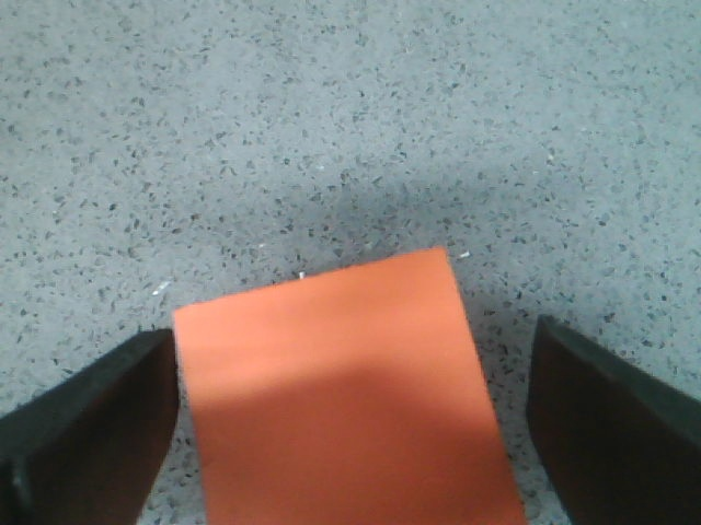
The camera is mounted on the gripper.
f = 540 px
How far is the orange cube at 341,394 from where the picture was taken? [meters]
0.107m
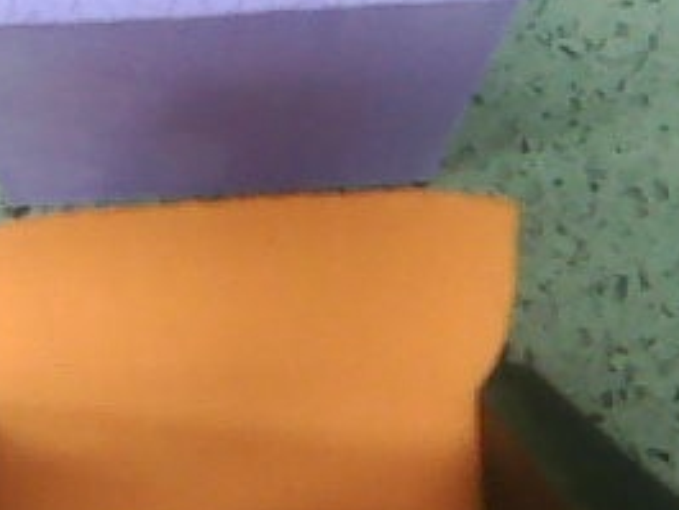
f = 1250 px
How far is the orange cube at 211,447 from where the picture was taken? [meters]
0.108m
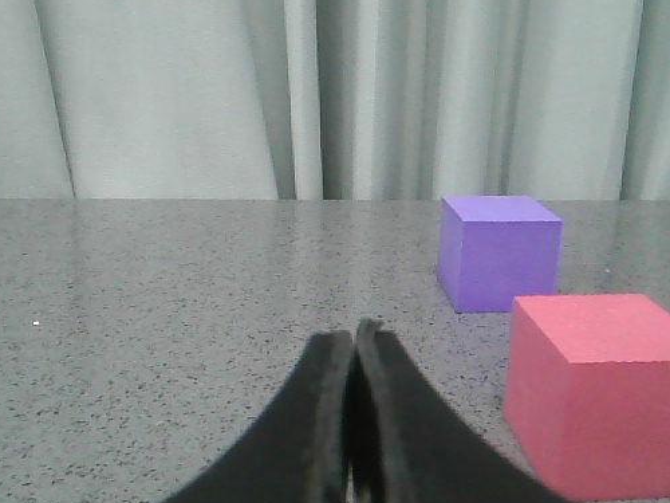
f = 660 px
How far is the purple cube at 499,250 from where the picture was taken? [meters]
0.396m
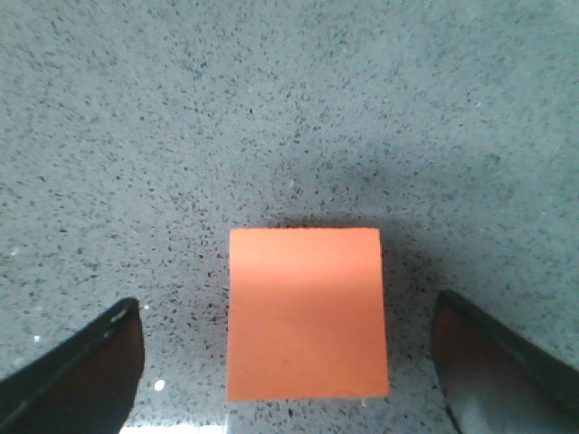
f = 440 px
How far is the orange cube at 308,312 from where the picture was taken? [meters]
0.168m
